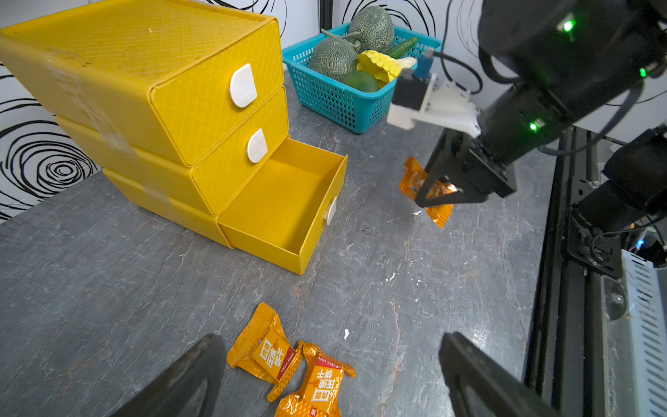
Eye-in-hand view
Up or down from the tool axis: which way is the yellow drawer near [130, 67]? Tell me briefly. Go up.
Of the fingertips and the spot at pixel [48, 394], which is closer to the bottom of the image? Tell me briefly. The spot at pixel [48, 394] is nearer the bottom of the image than the fingertips.
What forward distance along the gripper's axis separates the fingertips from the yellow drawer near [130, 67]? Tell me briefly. About 162 millimeters.
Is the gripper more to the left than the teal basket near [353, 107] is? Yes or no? yes
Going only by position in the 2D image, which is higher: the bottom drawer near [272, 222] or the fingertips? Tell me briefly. The bottom drawer near [272, 222] is higher in the 2D image.
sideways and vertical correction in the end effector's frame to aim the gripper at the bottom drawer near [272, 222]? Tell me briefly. It's 94 millimeters left and 96 millimeters down.
